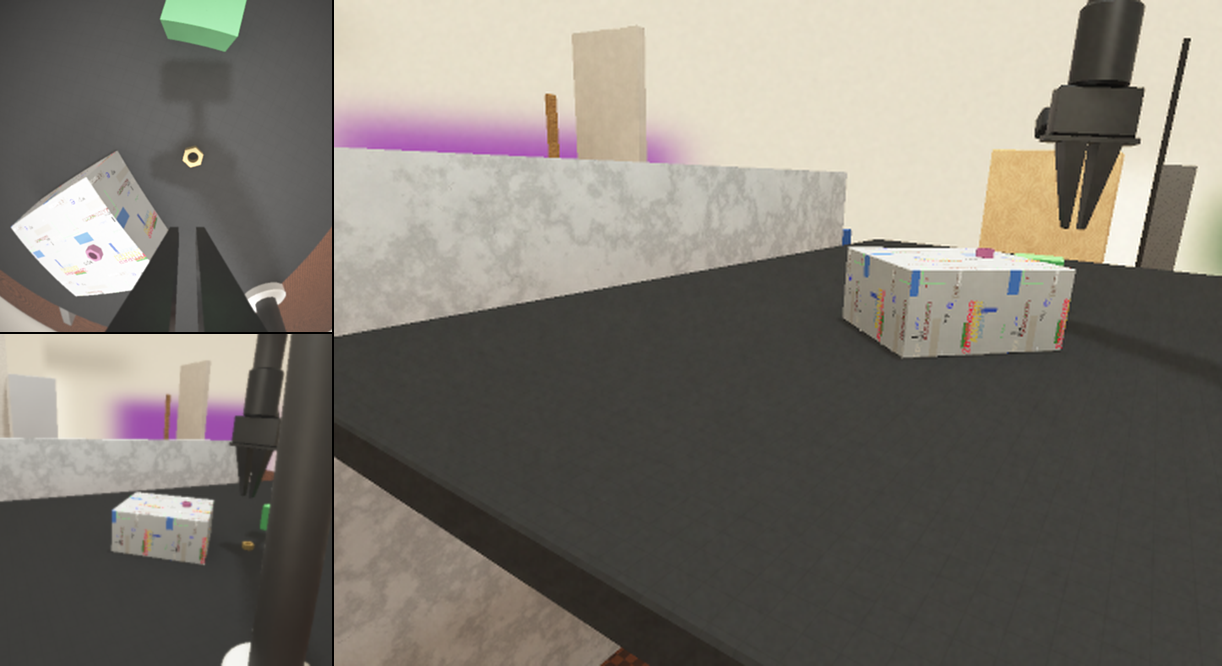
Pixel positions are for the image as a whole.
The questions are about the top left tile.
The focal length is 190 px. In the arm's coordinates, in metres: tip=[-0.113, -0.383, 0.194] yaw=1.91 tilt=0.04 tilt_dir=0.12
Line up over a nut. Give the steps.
Nut: pixel (193, 161)
Where the gripper would land: (188, 172)
Gap right in the image ≈ 0.006 m
Gap up in the image ≈ 0.016 m
Image right, in the arm's axes = (cos(yaw), sin(yaw)) = (cos(1.91), sin(1.91)) = (-0.333, 0.943)
Image up, in the arm's axes = (-sin(yaw), cos(yaw)) = (-0.943, -0.333)
Move = gap right · image right + gap up · image up = 0.006 · (-0.333, 0.943) + 0.016 · (-0.943, -0.333) = (-0.017, 0.000) m
Target = tip + move = (-0.113, -0.383) + (-0.017, 0.000) = (-0.130, -0.383) m
Distance to move = √((-0.017)² + 0.000²) = 0.017 m
Lined up before moving (within 0.02 m)? 0.017 < 0.02, so yes
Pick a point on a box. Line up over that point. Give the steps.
Box: pixel (98, 221)
Where the gripper would land: (188, 172)
Gap right in the image ≈ -0.080 m
Gap up in the image ≈ -0.016 m
Image right, in the arm's axes = (cos(yaw), sin(yaw)) = (cos(1.91), sin(1.91)) = (-0.333, 0.943)
Image up, in the arm's axes = (-sin(yaw), cos(yaw)) = (-0.943, -0.333)
Move = gap right · image right + gap up · image up = -0.080 · (-0.333, 0.943) + (-0.016) · (-0.943, -0.333) = (0.042, -0.070) m
Target = tip + move = (-0.113, -0.383) + (0.042, -0.070) = (-0.071, -0.453) m
Distance to move = √(0.042² + (-0.070)²) = 0.082 m
Lined up before moving (within 0.02 m)? 0.082 ≥ 0.02, so no
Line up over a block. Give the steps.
Block: pixel (203, 9)
Where the gripper would land: (188, 172)
Gap right in the image ≈ 0.011 m
Gap up in the image ≈ 0.158 m
Image right, in the arm's axes = (cos(yaw), sin(yaw)) = (cos(1.91), sin(1.91)) = (-0.333, 0.943)
Image up, in the arm's axes = (-sin(yaw), cos(yaw)) = (-0.943, -0.333)
Move = gap right · image right + gap up · image up = 0.011 · (-0.333, 0.943) + 0.158 · (-0.943, -0.333) = (-0.153, -0.042) m
Target = tip + move = (-0.113, -0.383) + (-0.153, -0.042) = (-0.266, -0.425) m
Distance to move = √((-0.153)² + (-0.042)²) = 0.159 m
Lined up before moving (within 0.02 m)? 0.159 ≥ 0.02, so no
